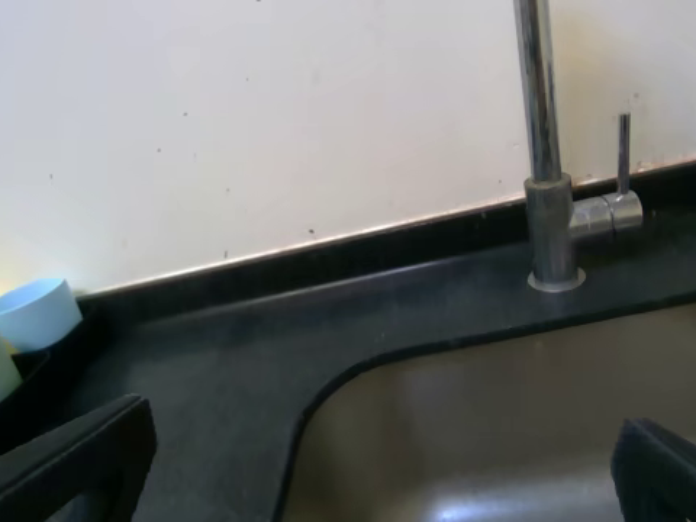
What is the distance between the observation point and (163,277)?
55.9 centimetres

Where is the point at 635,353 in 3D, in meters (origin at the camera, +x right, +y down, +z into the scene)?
(0.224, 0.072, 0.351)

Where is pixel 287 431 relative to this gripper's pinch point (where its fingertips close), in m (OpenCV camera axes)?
(-0.051, 0.089, 0.252)

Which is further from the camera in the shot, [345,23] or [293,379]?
[345,23]

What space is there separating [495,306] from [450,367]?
0.076m

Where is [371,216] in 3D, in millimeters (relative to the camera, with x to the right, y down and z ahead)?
(27, -48, 516)

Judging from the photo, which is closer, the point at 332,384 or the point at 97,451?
the point at 97,451

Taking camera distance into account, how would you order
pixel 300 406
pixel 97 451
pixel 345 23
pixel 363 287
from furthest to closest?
pixel 363 287
pixel 345 23
pixel 300 406
pixel 97 451

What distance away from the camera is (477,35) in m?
0.437

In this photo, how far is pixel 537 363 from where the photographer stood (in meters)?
0.366

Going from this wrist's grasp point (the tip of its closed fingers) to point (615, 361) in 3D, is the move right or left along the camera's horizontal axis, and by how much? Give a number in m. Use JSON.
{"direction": "right", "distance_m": 0.202}

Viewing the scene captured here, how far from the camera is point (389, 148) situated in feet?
1.595

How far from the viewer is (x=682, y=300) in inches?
13.76

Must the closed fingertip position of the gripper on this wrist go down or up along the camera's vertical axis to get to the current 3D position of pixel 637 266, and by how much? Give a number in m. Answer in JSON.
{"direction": "up", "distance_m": 0.031}

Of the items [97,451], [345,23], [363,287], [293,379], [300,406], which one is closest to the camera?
[97,451]

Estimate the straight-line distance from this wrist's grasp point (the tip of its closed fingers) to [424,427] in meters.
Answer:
0.311

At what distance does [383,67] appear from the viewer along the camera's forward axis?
0.456 metres

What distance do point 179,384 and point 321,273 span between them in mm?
181

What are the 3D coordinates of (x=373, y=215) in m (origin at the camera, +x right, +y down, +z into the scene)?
(0.028, -0.049, 0.515)

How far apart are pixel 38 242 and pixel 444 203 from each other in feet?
1.493

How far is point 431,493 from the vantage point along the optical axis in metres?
0.379

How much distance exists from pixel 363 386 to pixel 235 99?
0.304 metres

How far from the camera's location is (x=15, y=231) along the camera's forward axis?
0.554m

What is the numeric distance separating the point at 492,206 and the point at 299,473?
1.056ft

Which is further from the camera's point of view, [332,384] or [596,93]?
[596,93]

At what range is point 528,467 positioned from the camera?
0.368 metres

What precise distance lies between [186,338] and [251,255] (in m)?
0.113
